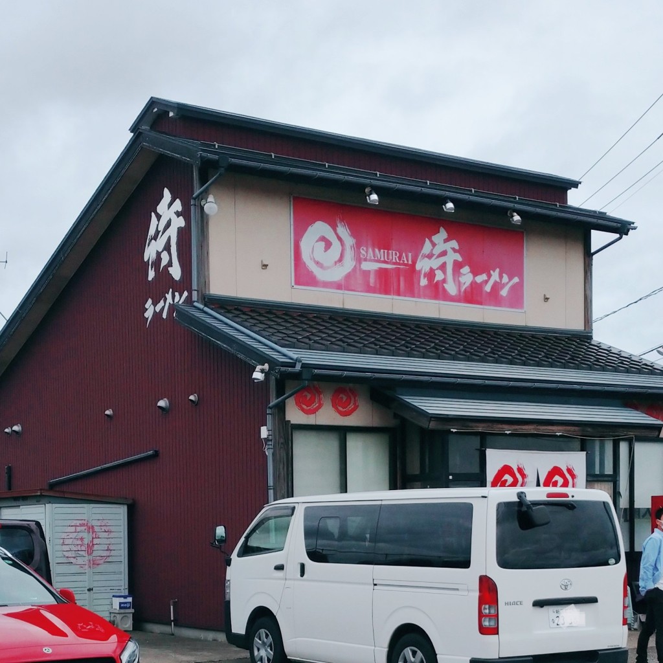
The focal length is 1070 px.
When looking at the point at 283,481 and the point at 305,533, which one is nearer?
the point at 305,533

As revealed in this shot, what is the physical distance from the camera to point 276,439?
14891 millimetres

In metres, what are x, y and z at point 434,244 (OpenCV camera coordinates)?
(1.84, -1.55, 19.11)

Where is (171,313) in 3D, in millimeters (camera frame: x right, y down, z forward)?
(-2637, -293, 17625)

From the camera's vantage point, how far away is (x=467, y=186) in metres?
20.7

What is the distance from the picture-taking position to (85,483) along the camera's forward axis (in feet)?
66.5

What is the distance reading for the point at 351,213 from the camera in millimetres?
18234

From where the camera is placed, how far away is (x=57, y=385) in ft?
71.5

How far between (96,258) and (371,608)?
1210cm

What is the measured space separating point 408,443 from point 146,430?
15.9 ft

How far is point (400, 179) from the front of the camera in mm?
18812

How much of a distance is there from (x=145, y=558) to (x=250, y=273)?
5077 mm

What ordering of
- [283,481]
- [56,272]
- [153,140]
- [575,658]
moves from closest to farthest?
[575,658] → [283,481] → [153,140] → [56,272]

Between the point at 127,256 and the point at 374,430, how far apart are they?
249 inches

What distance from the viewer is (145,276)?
1873 centimetres

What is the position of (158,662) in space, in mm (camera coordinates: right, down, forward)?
(-2159, 4128, 13352)

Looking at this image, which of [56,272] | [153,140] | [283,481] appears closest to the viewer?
[283,481]

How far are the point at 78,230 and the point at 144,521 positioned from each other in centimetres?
583

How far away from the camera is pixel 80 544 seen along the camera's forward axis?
16969mm

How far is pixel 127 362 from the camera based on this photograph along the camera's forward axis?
19.1 m

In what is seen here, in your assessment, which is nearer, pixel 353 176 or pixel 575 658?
pixel 575 658

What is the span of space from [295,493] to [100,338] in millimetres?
6663

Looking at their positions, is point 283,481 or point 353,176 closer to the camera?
point 283,481
